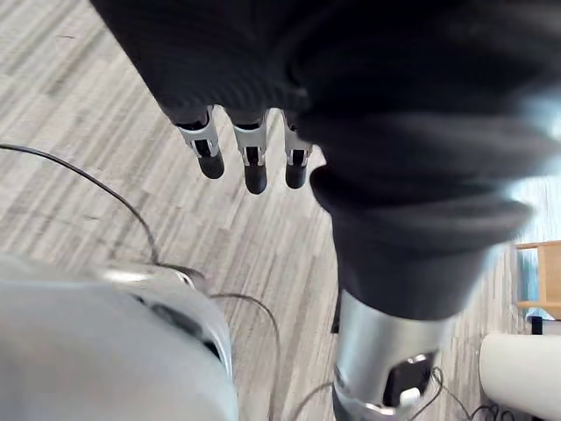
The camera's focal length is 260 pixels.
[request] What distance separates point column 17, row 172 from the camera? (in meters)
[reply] about 0.453 meters
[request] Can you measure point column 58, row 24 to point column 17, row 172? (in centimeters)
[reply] about 31.5 centimeters
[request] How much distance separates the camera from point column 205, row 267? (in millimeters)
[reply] about 598 millimeters
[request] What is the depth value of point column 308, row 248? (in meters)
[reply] about 0.766 meters
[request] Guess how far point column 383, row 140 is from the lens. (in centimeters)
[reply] about 5.2 centimeters
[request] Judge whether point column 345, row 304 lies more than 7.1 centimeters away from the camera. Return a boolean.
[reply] true
